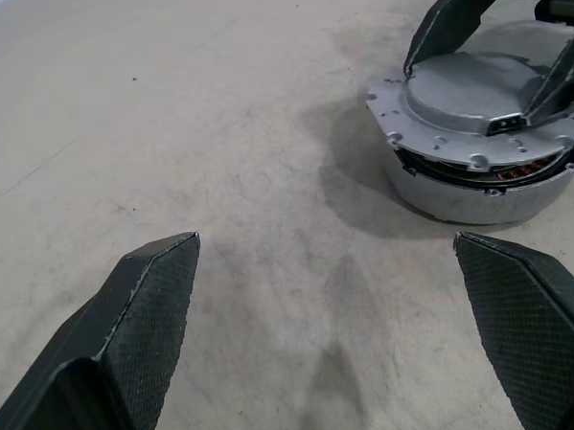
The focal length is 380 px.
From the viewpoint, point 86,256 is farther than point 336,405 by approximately 7.2 centimeters.
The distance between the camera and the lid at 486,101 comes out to 15.4 centimeters.
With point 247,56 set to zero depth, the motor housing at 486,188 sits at -16.6 centimeters.
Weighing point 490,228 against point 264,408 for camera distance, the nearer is point 264,408.
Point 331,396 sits 14.3 centimeters from the camera.
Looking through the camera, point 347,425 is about 13.6 centimeters away.
